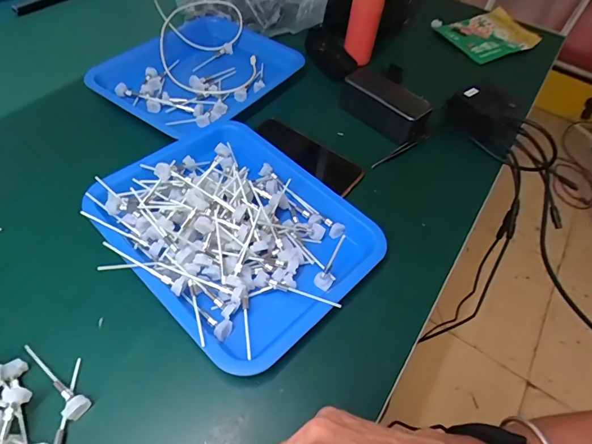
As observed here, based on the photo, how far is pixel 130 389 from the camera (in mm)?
338

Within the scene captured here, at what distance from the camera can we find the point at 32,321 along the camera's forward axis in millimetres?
363

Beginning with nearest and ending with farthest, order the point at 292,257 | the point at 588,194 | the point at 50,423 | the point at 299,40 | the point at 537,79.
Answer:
the point at 50,423 < the point at 292,257 < the point at 299,40 < the point at 537,79 < the point at 588,194

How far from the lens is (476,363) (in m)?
1.206

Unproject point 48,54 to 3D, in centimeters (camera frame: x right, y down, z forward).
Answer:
(-38.0, -25.7, 59.5)

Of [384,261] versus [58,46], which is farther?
[58,46]

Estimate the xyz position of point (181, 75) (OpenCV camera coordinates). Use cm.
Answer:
(-18.1, -23.2, 61.4)

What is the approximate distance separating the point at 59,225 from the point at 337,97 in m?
0.430

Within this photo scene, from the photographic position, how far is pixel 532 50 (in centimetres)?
82.9

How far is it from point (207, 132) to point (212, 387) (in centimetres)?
31.6

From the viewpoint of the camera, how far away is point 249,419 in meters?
0.329

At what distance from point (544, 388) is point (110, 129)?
135.9cm

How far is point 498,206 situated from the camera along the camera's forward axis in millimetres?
1295

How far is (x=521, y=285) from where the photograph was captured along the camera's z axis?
1.440m

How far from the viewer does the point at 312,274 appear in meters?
0.415

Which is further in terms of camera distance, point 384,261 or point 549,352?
point 549,352

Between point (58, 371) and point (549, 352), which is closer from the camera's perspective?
point (58, 371)

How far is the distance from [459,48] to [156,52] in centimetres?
58.8

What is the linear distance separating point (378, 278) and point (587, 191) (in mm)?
1998

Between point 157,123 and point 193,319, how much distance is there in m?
0.285

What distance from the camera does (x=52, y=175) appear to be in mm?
479

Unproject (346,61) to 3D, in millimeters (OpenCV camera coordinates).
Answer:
(87, -278, 670)

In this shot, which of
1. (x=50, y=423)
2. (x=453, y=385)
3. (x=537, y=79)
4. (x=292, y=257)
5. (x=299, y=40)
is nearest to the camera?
(x=50, y=423)
